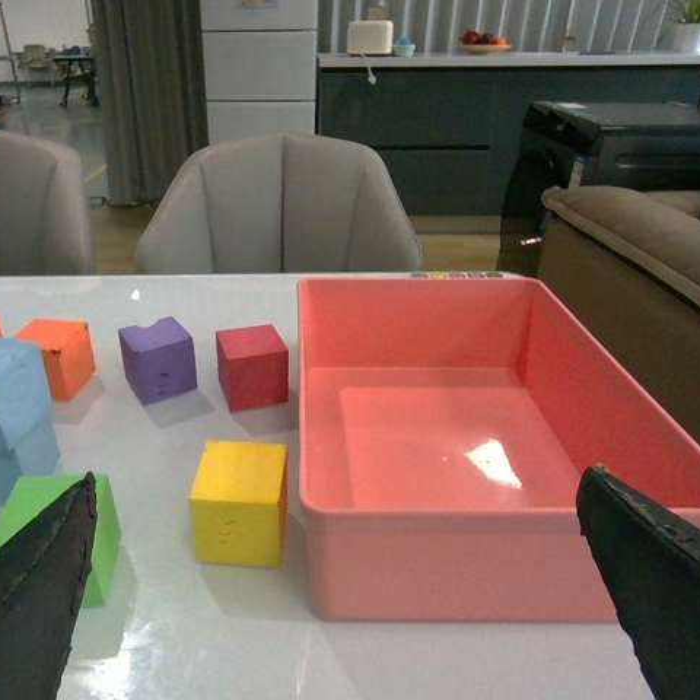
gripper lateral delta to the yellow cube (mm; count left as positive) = 27
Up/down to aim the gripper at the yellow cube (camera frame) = down
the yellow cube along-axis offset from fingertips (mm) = 203
